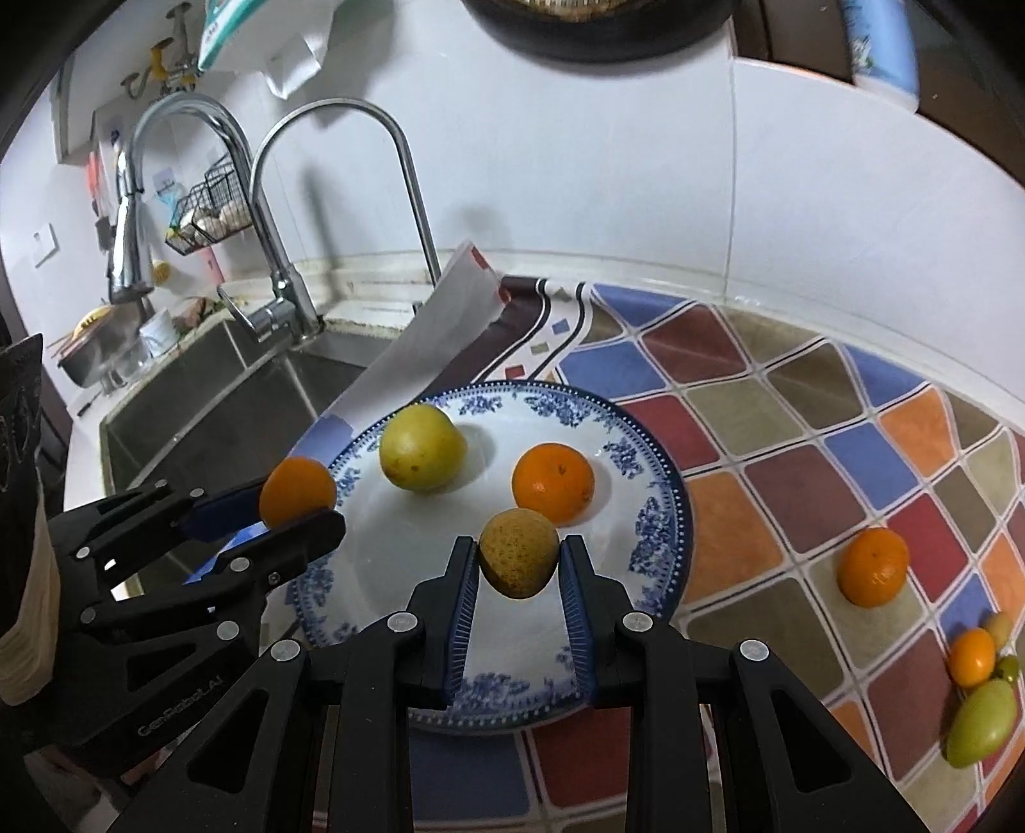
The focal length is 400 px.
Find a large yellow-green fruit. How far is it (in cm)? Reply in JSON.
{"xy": [421, 452], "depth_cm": 20.2}
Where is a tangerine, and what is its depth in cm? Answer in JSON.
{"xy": [553, 478], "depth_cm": 18.4}
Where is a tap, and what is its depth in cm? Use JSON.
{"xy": [289, 311], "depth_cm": 42.8}
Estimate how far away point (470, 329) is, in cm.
33.7
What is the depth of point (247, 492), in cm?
13.4
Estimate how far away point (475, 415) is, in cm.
26.4
